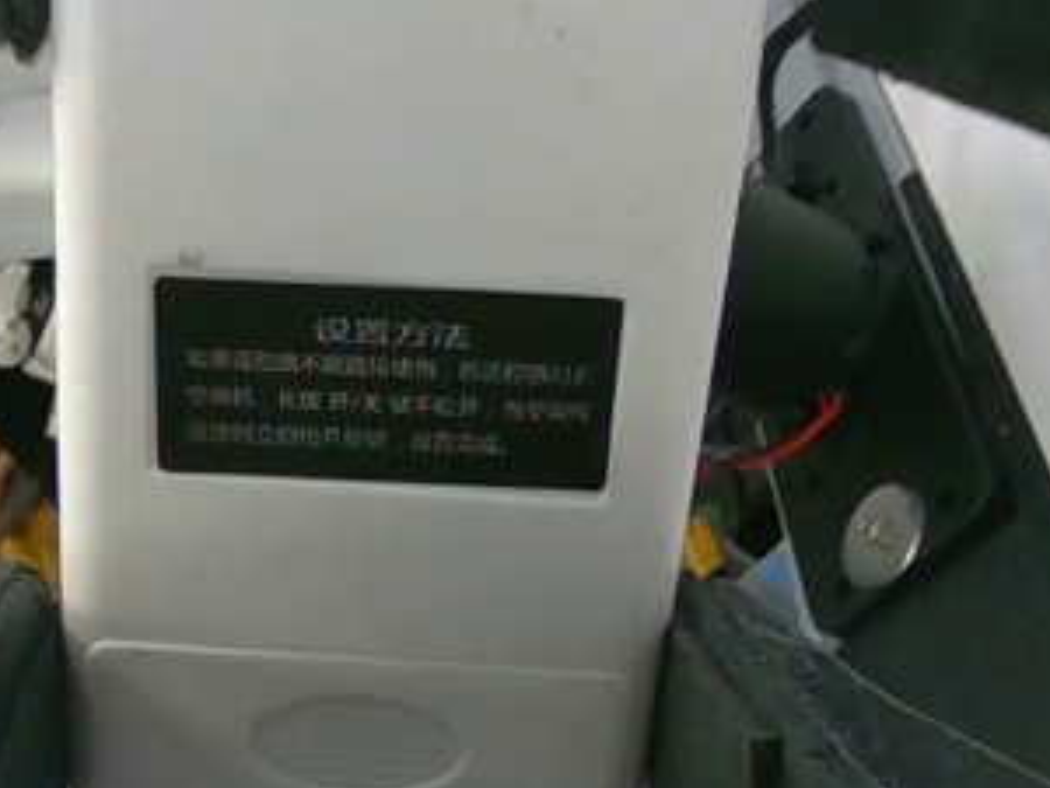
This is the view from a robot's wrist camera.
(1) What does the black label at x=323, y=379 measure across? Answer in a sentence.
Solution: From the image, the width of the black label at x=323, y=379 is estimated at 16 mm.
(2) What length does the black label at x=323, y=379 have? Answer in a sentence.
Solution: The real-world length of the black label at x=323, y=379 comes to approximately 36 mm.
